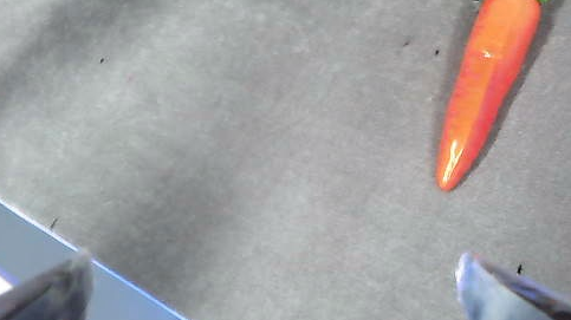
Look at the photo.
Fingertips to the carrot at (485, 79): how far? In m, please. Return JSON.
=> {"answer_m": 0.258}
